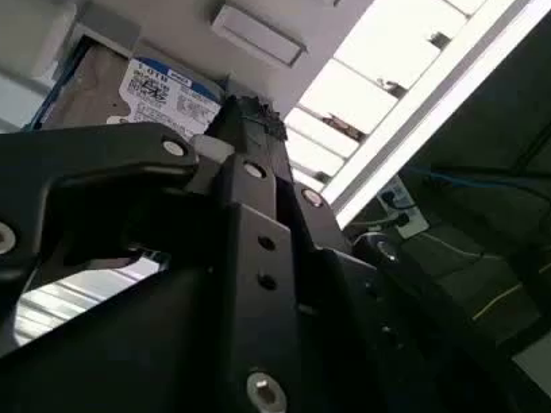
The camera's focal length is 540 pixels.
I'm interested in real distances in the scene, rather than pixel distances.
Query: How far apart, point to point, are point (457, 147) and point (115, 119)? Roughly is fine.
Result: About 1.23 meters.
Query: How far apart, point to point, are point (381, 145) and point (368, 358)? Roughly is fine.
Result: About 0.31 meters.
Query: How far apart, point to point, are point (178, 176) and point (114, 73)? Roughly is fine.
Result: About 0.18 meters.
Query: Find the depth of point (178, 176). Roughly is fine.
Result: About 0.11 meters.
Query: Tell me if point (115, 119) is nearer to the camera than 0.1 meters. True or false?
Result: False.
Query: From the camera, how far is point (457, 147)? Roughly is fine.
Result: About 1.35 meters.
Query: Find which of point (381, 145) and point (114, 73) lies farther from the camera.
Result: Point (381, 145).
